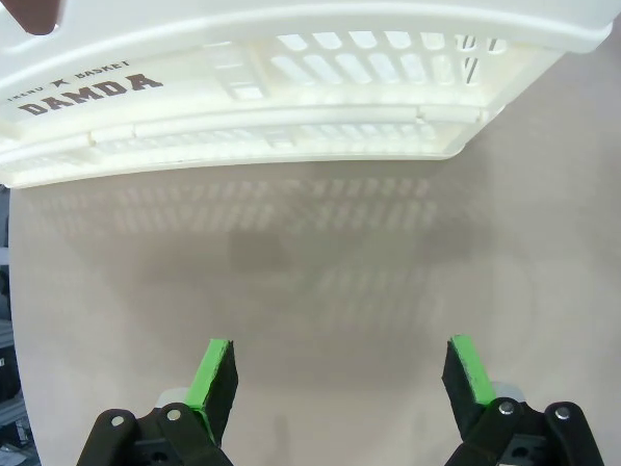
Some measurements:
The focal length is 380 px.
**Question:** In the actual world, pixel (266, 298) is how far from pixel (104, 188)? Answer in centimetres.
**Answer:** 15.3 cm

**Question:** Checking: how far is pixel (266, 298) from my camera right now? Answer in centimetres.
**Answer:** 24.6 cm

**Question:** Camera-wise, pixel (175, 288) or pixel (104, 461), which is closer?
**Answer:** pixel (104, 461)

**Question:** Range to pixel (87, 339)? Answer in centimetres.
**Answer:** 25.8 cm

**Question:** I'd like the distance from the camera to pixel (104, 188). Answer in centimetres.
**Answer:** 26.1 cm

**Question:** How far is pixel (419, 224) from where the picture was taken? Answer in centimetres.
**Answer:** 23.9 cm

**Question:** what depth is pixel (290, 370) at
Answer in centimetres.
**Answer:** 24.3 cm

